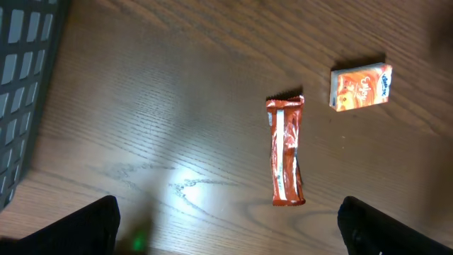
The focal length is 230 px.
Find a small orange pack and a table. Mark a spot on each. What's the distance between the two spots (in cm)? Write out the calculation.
Small orange pack: pixel (359, 86), depth: about 29.8 cm
Table: pixel (177, 106), depth: about 31.4 cm
Offset across the image: about 24.2 cm
Depth offset = 31.4 - 29.8 = 1.6 cm
Distance = sqrt(offset across the image^2 + depth offset^2) = sqrt(24.2^2 + 1.6^2) = 24.3 cm
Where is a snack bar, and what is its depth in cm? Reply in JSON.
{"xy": [286, 153], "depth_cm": 33.8}
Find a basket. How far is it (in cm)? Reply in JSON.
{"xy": [20, 71], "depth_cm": 20.8}
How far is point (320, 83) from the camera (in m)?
0.324
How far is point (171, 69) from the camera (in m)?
0.297
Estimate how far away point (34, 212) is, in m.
0.348
